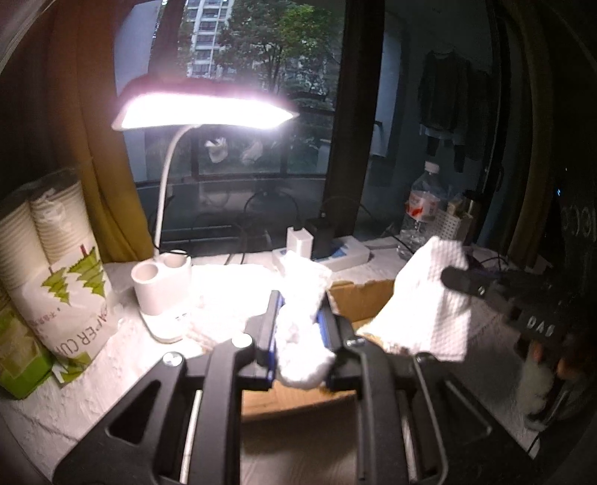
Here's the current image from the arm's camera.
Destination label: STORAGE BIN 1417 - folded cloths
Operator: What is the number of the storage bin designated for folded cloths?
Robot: Storage bin 1417.
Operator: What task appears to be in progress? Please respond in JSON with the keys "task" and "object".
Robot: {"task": "handling soft white material with grippers above a table", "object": "white cloth or tissue"}
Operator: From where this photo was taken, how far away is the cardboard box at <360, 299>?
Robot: 11.6 inches.
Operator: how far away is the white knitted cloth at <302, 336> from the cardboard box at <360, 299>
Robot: 9.0 inches.
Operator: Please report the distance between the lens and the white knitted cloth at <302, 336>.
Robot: 3.4 inches.
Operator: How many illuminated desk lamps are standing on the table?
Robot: There is one illuminated desk lamp on the table.
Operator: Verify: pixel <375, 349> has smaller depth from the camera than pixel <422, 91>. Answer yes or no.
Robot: Yes.
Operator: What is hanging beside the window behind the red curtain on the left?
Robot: The curtain on the left is yellowish-brown rather than red, and nothing can be clearly seen behind it.
